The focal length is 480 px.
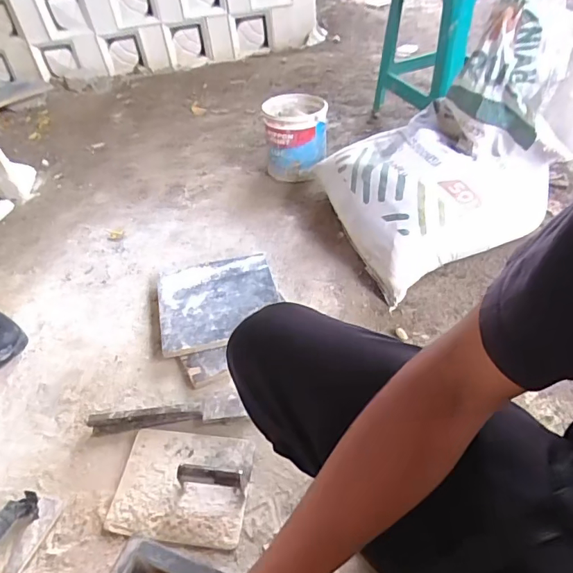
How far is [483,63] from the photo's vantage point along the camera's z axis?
920mm

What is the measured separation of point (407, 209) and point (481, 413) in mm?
669

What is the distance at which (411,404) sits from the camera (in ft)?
1.172

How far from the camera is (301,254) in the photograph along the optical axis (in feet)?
3.601

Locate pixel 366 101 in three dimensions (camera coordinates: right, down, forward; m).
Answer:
(0.303, -0.700, 1.801)

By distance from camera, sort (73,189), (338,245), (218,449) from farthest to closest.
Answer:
(73,189) > (338,245) > (218,449)

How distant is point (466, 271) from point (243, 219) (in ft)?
1.819

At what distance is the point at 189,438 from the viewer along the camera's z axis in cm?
79.9

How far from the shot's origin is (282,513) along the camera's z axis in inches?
27.88

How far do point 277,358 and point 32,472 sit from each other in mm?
556

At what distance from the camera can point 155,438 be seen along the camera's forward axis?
0.804 m

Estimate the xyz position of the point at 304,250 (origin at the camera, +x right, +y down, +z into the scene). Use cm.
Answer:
(4.1, -8.3, 110.6)

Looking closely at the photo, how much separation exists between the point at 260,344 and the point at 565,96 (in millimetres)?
967

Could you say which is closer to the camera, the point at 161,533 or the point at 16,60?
the point at 161,533

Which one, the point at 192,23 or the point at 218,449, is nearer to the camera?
the point at 218,449

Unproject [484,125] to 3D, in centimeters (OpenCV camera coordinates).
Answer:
(40.6, -33.0, 97.4)

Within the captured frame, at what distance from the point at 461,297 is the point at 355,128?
2.993 feet

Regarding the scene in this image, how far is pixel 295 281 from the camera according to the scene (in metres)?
1.062

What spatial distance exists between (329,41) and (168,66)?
814mm

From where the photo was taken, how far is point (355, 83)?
73.93 inches

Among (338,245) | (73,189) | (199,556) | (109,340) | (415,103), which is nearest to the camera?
(199,556)

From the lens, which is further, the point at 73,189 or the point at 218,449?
the point at 73,189

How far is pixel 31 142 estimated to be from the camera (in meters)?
1.548
